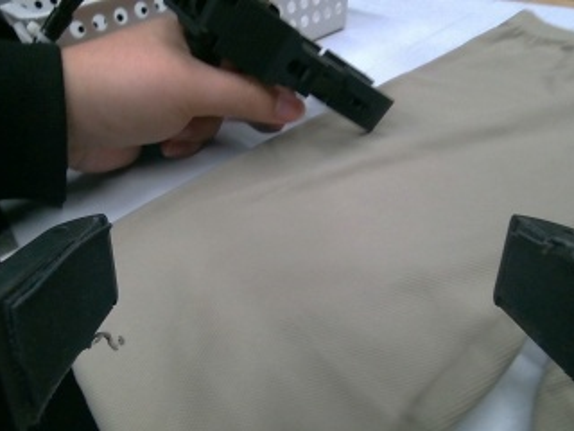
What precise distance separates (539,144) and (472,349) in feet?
0.477

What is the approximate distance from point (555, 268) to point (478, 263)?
0.320 ft

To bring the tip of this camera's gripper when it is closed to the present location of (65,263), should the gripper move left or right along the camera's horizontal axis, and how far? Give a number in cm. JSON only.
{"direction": "left", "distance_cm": 4.5}

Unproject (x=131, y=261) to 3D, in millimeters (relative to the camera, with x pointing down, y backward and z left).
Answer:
(22, -184, 75)

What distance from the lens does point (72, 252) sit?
7.2 centimetres

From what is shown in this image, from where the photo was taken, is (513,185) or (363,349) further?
(513,185)

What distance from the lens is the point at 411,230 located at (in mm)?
185

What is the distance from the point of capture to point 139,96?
195mm

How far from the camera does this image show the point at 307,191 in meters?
0.212

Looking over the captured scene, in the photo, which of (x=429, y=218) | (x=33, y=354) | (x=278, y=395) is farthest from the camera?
(x=429, y=218)

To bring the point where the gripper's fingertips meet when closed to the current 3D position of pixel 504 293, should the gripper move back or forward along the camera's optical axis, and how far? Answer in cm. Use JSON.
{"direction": "back", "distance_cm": 2.4}

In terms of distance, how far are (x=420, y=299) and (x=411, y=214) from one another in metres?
0.049

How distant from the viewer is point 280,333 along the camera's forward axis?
151 millimetres

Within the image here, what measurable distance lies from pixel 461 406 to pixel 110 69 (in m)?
0.207

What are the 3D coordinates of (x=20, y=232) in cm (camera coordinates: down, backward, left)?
(0.9, -20.7, 14.6)

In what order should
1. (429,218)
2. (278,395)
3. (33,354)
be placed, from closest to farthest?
1. (33,354)
2. (278,395)
3. (429,218)

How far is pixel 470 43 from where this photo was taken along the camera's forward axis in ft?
1.119

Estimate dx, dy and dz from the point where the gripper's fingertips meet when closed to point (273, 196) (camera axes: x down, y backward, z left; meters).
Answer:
(-0.017, -0.098, 0.012)

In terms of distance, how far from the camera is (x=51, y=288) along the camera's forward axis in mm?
65

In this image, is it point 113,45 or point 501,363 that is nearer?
point 501,363

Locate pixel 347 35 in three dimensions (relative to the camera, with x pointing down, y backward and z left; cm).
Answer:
(-17.6, -38.2, -5.8)

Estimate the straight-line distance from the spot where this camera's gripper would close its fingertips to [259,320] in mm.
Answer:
58

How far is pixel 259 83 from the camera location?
0.214m

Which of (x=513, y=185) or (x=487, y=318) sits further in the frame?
(x=513, y=185)

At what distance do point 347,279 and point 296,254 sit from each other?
26 mm

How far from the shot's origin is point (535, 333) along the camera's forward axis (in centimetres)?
8.2

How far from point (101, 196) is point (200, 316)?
111mm
